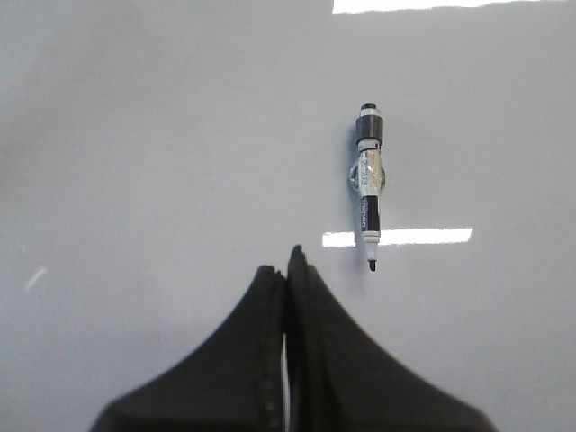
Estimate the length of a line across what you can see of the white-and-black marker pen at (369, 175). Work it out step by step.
Actual size ≈ 13.6 cm
Endpoints: (369, 103), (371, 270)
Apparent size = √((371 − 369)² + (270 − 103)²) = 167 px
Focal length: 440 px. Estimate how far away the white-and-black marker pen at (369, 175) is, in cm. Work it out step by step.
Distance = focal length × actual size ÷ apparent size = 440 × 13.6 ÷ 167 = 35.8 cm
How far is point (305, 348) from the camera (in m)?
0.080
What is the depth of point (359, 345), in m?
0.076
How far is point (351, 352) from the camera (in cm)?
7.3
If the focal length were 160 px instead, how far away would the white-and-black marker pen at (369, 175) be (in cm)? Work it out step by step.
Distance = focal length × actual size ÷ apparent size = 160 × 13.6 ÷ 167 = 13.0 cm
